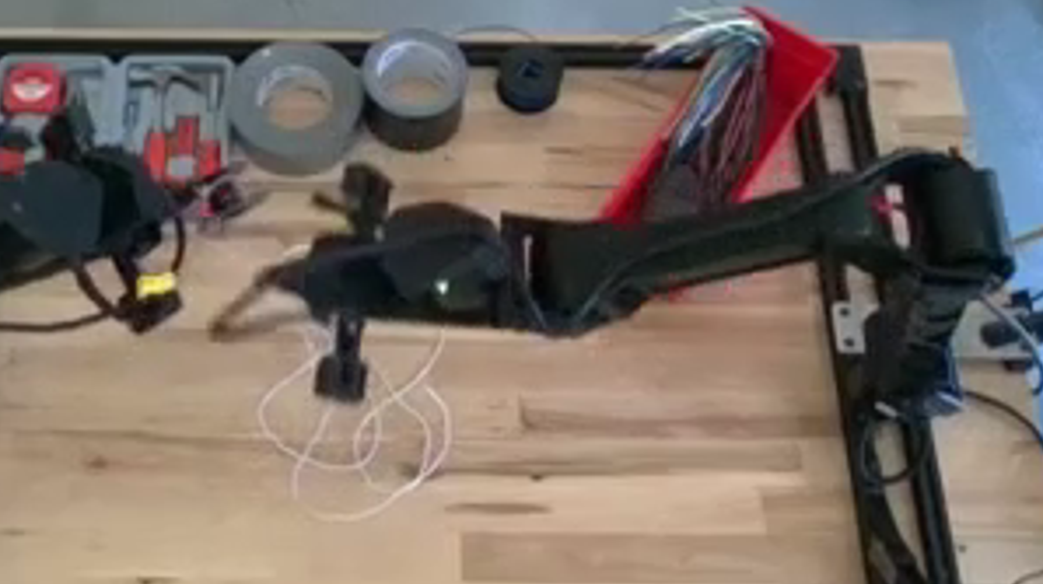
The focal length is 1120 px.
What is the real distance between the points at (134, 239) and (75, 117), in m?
0.10
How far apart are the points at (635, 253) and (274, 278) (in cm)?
28.7
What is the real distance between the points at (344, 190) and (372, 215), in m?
0.03
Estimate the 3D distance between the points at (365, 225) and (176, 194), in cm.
16.1
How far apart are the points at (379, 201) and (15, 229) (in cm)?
27.6
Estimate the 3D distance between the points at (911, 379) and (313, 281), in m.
0.50
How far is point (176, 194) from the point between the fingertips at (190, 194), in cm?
2.2
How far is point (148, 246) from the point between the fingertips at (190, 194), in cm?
8.3
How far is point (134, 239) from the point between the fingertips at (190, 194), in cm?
9.3
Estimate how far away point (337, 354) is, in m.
0.82
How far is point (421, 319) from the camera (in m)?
0.82
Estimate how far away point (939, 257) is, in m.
0.69
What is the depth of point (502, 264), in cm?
75.5
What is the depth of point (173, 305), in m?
0.84
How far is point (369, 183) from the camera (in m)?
0.85
